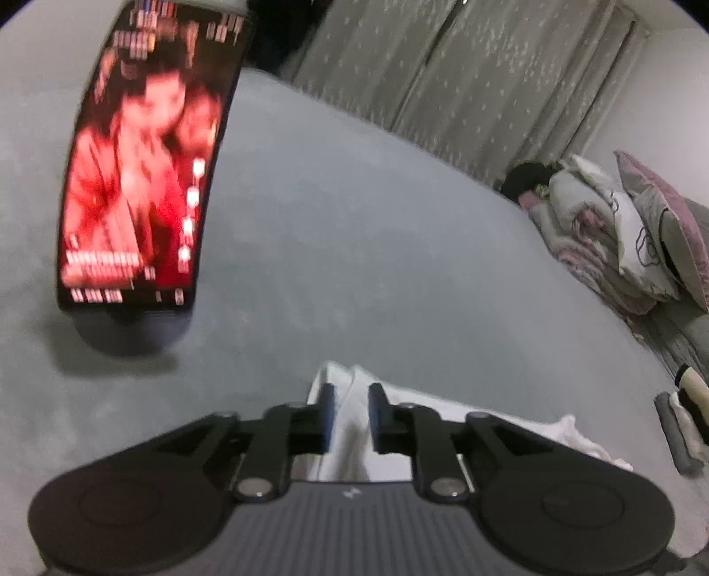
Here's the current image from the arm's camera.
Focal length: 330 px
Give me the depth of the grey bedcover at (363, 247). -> About 34.7 cm
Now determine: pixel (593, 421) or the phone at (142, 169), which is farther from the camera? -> Pixel (593, 421)
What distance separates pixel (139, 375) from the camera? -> About 14.4 cm
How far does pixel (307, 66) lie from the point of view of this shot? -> About 180.9 cm
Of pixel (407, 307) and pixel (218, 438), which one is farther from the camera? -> Pixel (407, 307)
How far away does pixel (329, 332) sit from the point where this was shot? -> About 23.3 cm
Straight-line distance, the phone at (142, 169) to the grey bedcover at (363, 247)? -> About 25.7 cm
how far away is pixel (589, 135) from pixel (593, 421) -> About 237.5 cm
